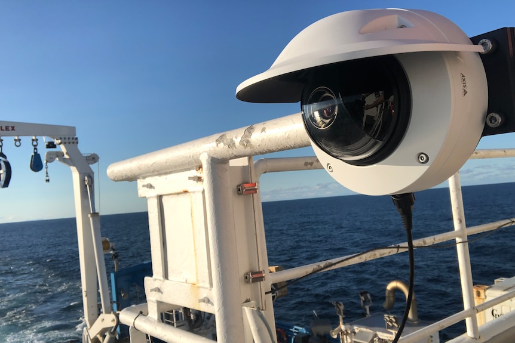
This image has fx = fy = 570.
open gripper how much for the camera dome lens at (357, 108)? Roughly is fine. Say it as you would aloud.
nine centimetres
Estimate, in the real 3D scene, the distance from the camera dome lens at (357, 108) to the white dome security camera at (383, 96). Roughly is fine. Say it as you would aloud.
two centimetres
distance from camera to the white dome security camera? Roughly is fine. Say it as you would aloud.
forty-six centimetres
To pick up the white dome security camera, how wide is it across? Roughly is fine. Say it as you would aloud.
nineteen centimetres
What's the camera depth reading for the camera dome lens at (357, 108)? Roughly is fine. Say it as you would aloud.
forty-six centimetres
